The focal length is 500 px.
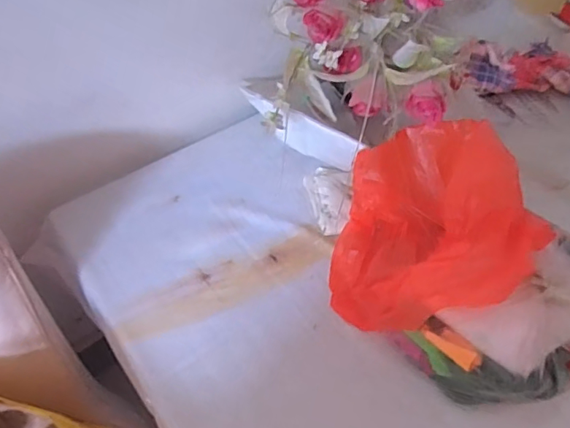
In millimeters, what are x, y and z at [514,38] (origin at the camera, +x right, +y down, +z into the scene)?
(470, -359, 1032)

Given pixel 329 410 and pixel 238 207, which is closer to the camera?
pixel 329 410

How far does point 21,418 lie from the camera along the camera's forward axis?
618 mm

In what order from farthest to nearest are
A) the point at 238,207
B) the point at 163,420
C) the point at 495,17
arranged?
the point at 495,17 > the point at 238,207 > the point at 163,420

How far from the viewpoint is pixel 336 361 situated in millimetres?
634

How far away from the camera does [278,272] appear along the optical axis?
0.695m

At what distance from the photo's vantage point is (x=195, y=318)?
644mm

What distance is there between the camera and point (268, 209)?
753mm

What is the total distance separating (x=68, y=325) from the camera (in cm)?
101.9

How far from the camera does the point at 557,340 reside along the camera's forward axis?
580 millimetres

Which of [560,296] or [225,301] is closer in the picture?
[560,296]

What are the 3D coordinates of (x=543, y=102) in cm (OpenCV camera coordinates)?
(47.6, -20.5, 93.0)

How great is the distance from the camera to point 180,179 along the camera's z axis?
770mm

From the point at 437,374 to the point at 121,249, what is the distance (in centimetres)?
44.2

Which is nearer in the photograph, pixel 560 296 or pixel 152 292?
pixel 560 296

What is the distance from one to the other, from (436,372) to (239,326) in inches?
9.80

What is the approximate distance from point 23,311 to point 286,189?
0.392 meters

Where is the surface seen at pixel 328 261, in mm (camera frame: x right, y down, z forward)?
(61, 67, 707)

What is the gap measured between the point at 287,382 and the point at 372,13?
1.536 ft

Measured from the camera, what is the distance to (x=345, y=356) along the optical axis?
2.091 feet

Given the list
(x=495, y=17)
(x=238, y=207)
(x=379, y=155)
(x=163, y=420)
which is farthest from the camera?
(x=495, y=17)

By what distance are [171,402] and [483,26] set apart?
3.057 ft

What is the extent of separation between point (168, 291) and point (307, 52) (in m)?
0.359
